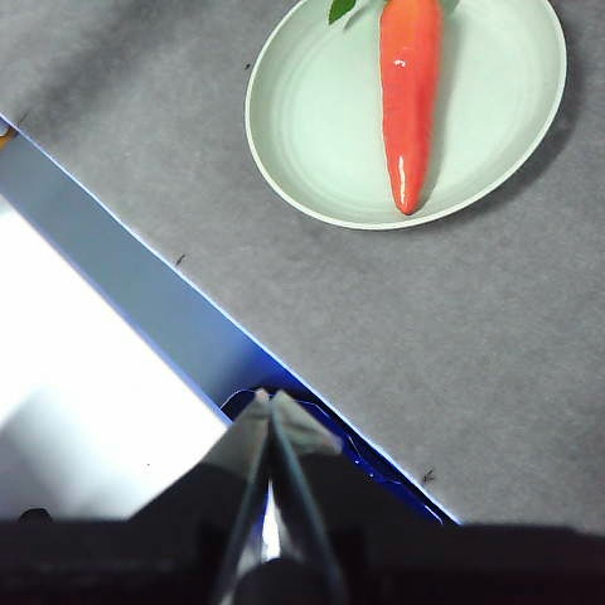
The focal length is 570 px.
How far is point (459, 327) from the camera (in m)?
0.331
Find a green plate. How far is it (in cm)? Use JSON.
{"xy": [325, 125], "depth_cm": 39.7}
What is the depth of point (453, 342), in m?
0.329
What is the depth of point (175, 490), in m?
0.087
